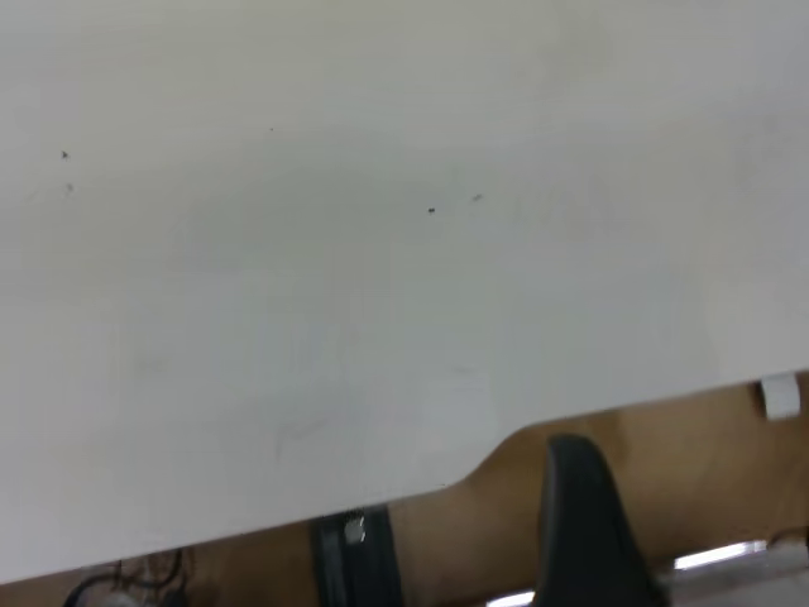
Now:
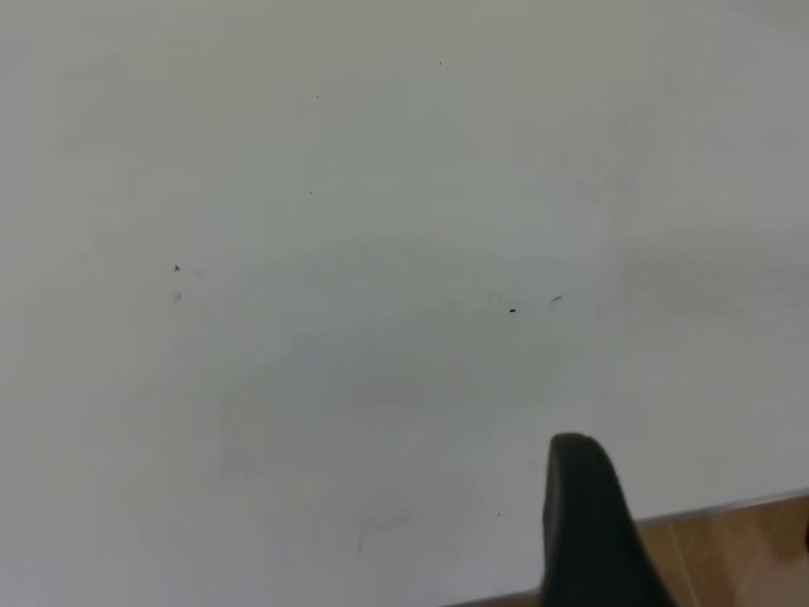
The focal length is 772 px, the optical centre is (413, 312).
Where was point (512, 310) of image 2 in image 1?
[432, 209]
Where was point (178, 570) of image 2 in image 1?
[93, 480]
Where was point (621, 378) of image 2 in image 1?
[533, 284]
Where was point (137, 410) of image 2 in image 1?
[34, 316]
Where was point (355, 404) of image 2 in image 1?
[269, 310]
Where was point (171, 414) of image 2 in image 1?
[72, 320]
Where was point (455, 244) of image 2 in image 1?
[372, 136]
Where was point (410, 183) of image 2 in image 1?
[322, 62]
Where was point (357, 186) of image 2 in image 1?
[263, 63]
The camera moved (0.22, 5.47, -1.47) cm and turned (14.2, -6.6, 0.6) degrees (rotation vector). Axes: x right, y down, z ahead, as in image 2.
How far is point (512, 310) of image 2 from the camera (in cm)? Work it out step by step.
In image 1: (432, 209)
Lens distortion: small
Without the rotation = (432, 209) rotated by (-14.2, 6.6, -0.6) degrees = (522, 401)
Shift in y = 401 − 310 = 91 px
Pixels from centre = 401 − 312 = 89 px
Depth = (focal length × move down − pixels from centre × move ahead) ÷ shift = (772 × 5.47 − 89 × (-1.47)) ÷ 91 = (4222.84 − (-130.83)) ÷ 91 = 4353.67 ÷ 91 = 47.8 cm
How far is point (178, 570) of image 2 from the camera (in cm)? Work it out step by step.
In image 1: (93, 480)
Lens distortion: small
Without the rotation = (93, 480) rotated by (-14.2, 6.6, -0.6) degrees = (173, 688)
Shift in y = 688 − 570 = 118 px
Pixels from centre = 688 − 312 = 376 px
Depth = (focal length × move down − pixels from centre × move ahead) ÷ shift = (772 × 5.47 − 376 × (-1.47)) ÷ 118 = (4222.84 − (-552.72)) ÷ 118 = 4775.56 ÷ 118 = 40.5 cm
